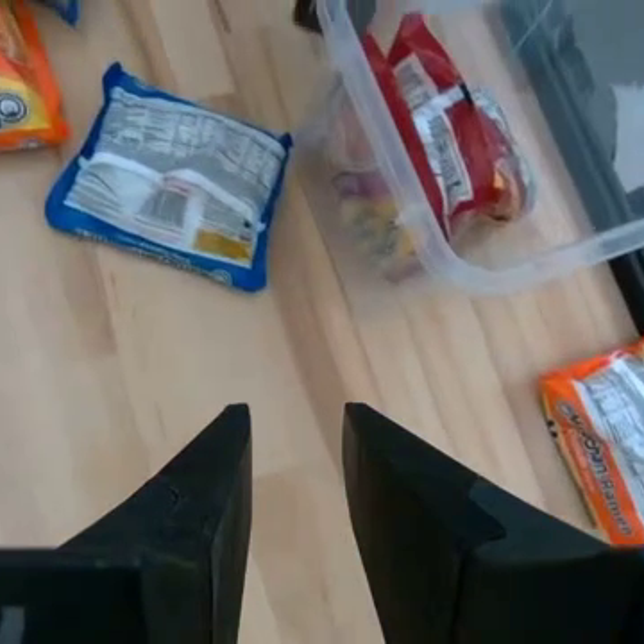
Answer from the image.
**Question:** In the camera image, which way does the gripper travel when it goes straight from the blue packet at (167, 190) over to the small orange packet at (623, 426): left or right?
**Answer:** Right.

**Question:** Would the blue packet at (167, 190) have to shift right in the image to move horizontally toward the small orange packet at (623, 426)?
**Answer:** Yes.

